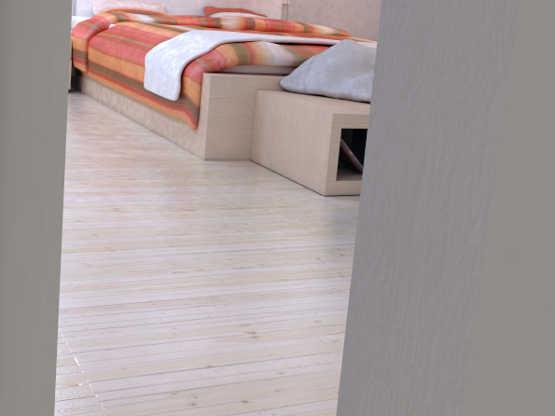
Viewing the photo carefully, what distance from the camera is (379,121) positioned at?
2.98 feet

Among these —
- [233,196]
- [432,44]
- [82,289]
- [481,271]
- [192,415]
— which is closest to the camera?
[481,271]

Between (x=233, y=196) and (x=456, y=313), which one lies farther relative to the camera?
(x=233, y=196)

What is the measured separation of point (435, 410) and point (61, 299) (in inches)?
45.3

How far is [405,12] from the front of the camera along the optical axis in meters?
0.86

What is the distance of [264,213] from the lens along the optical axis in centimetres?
269

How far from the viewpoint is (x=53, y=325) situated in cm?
81

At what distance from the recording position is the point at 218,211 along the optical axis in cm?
267

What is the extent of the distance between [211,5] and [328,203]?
3855 millimetres

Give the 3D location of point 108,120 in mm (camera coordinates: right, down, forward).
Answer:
(-872, -451, 4259)

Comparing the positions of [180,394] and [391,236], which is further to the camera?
[180,394]

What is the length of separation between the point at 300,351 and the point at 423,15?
96 centimetres

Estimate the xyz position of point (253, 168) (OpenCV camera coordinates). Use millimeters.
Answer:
(-99, -163, 3393)

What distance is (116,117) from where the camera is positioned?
4406mm

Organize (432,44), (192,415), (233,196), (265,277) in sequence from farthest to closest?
(233,196), (265,277), (192,415), (432,44)

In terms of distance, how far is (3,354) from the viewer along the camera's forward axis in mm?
1026

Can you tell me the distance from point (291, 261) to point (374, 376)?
1287 mm

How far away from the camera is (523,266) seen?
788 millimetres

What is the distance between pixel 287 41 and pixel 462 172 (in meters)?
3.06

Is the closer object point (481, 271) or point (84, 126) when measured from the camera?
point (481, 271)

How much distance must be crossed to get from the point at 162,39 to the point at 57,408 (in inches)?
118

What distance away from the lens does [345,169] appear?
3253 mm

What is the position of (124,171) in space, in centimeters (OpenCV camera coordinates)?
(-58, -14, 312)
